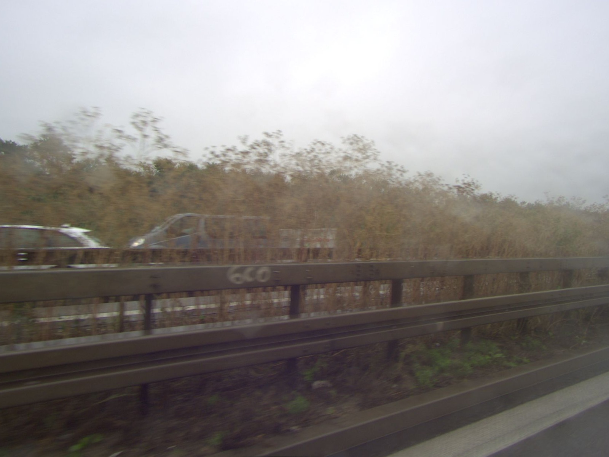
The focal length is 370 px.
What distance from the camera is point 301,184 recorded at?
446 centimetres

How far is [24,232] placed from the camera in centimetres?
278

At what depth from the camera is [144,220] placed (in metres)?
3.07

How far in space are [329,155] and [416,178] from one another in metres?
1.79

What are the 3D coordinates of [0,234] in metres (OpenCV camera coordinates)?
(-2.20, 0.04, 2.60)

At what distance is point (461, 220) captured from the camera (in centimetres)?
483

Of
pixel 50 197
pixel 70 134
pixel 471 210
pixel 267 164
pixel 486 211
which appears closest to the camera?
pixel 50 197

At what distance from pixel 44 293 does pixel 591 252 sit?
8.83m

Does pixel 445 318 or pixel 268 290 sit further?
pixel 445 318

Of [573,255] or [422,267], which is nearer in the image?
[422,267]

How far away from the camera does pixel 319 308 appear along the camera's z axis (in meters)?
4.27

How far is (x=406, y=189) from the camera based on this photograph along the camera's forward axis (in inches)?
171

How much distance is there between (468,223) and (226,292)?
3.47m

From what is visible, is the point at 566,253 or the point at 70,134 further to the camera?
the point at 566,253

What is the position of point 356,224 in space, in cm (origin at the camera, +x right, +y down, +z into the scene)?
(65, -5, 473)

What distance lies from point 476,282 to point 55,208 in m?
5.29

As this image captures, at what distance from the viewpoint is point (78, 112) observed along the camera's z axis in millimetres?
2913

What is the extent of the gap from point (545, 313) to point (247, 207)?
5361 mm

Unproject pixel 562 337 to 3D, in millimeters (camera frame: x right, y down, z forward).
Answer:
(3531, 1440, 5340)

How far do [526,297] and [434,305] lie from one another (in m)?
1.72

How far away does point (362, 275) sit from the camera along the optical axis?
3840 mm

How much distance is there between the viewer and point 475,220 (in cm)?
559

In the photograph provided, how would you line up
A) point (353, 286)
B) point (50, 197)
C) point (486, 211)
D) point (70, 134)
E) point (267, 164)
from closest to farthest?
point (50, 197), point (70, 134), point (267, 164), point (353, 286), point (486, 211)
